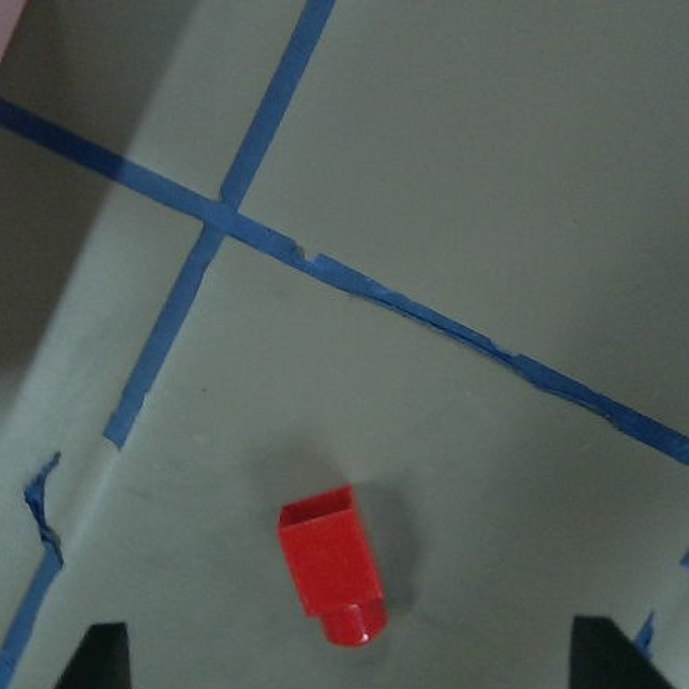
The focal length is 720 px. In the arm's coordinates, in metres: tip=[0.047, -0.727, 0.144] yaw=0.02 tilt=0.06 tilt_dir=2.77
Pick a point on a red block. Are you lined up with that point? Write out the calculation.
Red block: pixel (322, 535)
Going straight down, the gripper lands at: (343, 512)
Gap right in the image ≈ -0.007 m
Gap up in the image ≈ -0.009 m
Image right, in the arm's axes = (cos(yaw), sin(yaw)) = (cos(0.02), sin(0.02)) = (1.000, 0.020)
Image up, in the arm's axes = (-sin(yaw), cos(yaw)) = (-0.020, 1.000)
Move = gap right × image right + gap up × image up = -0.007 × (1.000, 0.020) + (-0.009) × (-0.020, 1.000) = (-0.007, -0.009) m
Target = tip + move = (0.047, -0.727) + (-0.007, -0.009) = (0.040, -0.736) m
Distance to move = √((-0.007)² + (-0.009)²) = 0.011 m
Lined up (within 0.02 m)? 0.011 < 0.02, so yes
